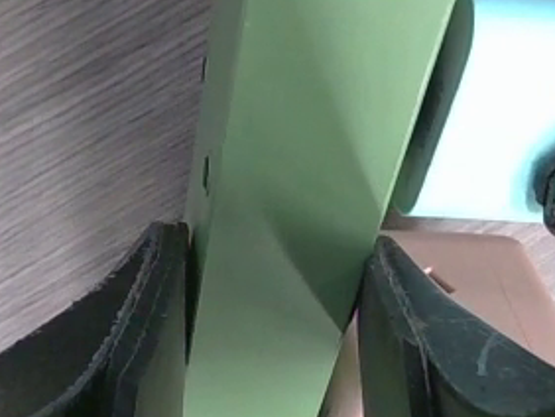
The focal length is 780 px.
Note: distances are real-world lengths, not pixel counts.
**What's the straight distance from the spot at (x=483, y=272) over to the spot at (x=518, y=282)? Roughly is fine.**
Approximately 9 millimetres.

**what depth is the spot at (x=284, y=6) at
Roughly is fine.**
About 101 millimetres.

**What is the depth value of the spot at (x=30, y=357)? Roughly is fine.**
The depth is 85 millimetres.

**How far off is the spot at (x=518, y=87) from the spot at (x=30, y=357)? Roughly is fine.**
About 74 millimetres apart.

**What distance separates the spot at (x=518, y=282) from the camera? Roughly is fine.**
Around 184 millimetres.

**What is the distance between the camera and the spot at (x=483, y=272)? Roughly is fine.**
About 185 millimetres.

**distance from camera to the spot at (x=518, y=87)? Roughly is fine.**
Maybe 110 millimetres.

**Work out whether the spot at (x=309, y=315) or the spot at (x=117, y=136) is the more distant one.**
The spot at (x=117, y=136) is the more distant one.

